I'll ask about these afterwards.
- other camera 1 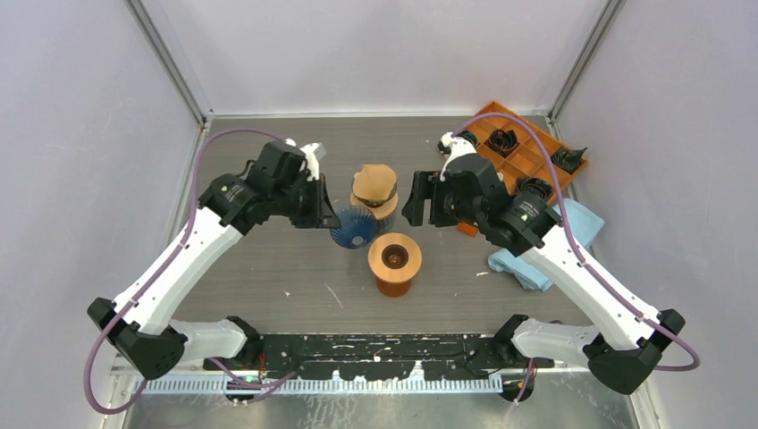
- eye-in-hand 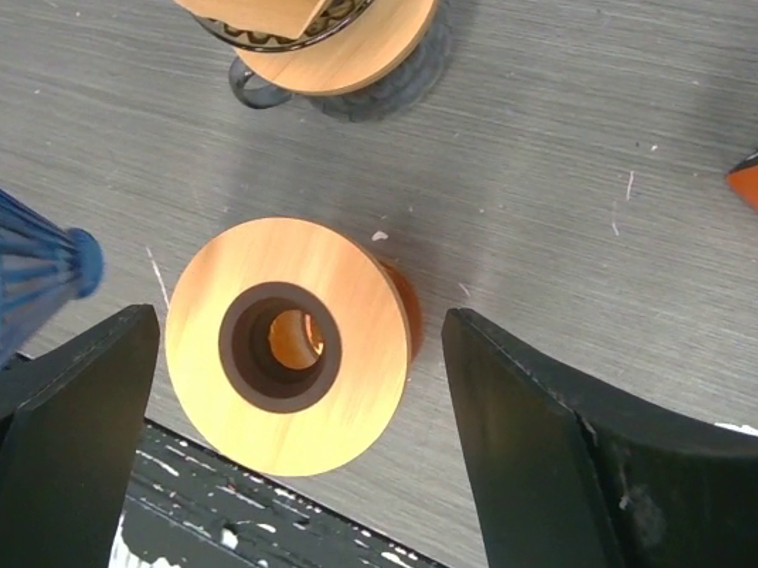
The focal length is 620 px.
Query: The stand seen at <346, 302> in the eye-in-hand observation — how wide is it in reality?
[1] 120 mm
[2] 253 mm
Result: [1] 120 mm
